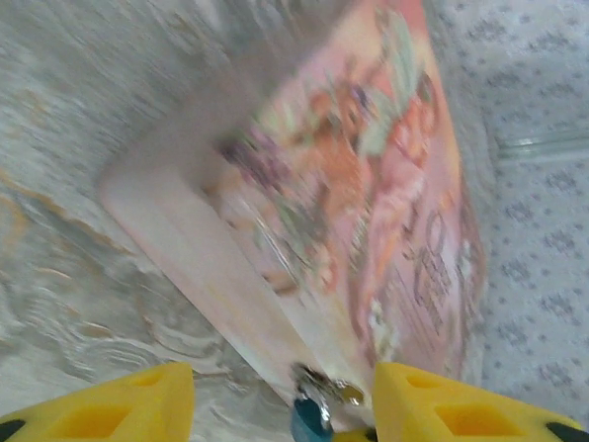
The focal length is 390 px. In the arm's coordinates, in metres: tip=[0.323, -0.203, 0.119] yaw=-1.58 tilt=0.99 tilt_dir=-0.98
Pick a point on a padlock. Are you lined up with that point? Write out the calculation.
Padlock: at (309, 428)
Spot straight below the gripper: (85, 330)
Error right in the image: about 0.079 m
Error up in the image: about -0.050 m
Image right, in the arm's axes = (cos(yaw), sin(yaw)) = (cos(-1.58), sin(-1.58)) = (-0.009, -1.000)
Image up, in the arm's axes = (-sin(yaw), cos(yaw)) = (1.000, -0.009)
Move = error right * image right + error up * image up = 0.079 * (-0.009, -1.000) + (-0.050) * (1.000, -0.009) = (-0.051, -0.079) m
Goal = tip + move = (0.323, -0.203) + (-0.051, -0.079) = (0.272, -0.282) m
Distance to move = sqrt((-0.051)^2 + (-0.079)^2) = 0.094 m
Lined up (within 0.02 m)? 0.094 >= 0.02, so no
